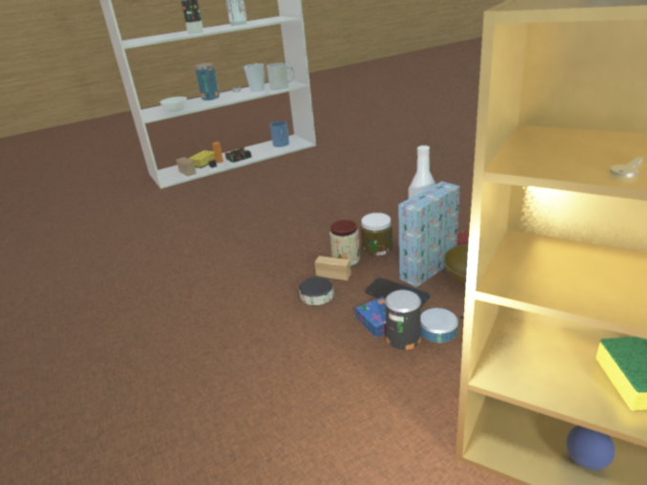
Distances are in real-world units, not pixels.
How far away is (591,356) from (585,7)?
0.52m

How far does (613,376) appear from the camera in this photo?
0.70 m

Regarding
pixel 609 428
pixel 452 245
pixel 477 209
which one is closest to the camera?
pixel 477 209

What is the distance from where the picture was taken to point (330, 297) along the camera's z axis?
122.7 centimetres

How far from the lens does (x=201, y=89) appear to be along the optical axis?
2032 millimetres

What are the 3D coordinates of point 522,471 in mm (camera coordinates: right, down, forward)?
(314, 361, 783)

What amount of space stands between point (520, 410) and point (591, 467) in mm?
150

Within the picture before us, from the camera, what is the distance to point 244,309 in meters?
1.24

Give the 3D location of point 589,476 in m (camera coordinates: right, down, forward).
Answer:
(0.410, 0.361, 0.765)

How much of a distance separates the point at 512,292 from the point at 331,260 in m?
0.71

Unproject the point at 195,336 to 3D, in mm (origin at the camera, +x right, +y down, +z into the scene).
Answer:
(-300, 221, 1162)

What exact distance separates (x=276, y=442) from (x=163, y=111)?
150.4cm

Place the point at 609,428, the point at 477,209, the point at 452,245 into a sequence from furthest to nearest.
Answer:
the point at 452,245 → the point at 609,428 → the point at 477,209

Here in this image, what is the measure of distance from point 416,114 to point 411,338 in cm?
175.4

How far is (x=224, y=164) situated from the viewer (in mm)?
2147

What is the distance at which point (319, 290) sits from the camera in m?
1.22

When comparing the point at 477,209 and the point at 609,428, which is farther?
the point at 609,428

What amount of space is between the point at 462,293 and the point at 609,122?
2.101 ft

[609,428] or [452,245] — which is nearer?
[609,428]

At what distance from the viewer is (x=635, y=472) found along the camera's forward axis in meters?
0.77

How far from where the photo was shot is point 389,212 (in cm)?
162.4

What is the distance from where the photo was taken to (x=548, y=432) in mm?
839

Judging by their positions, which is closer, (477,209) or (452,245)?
(477,209)
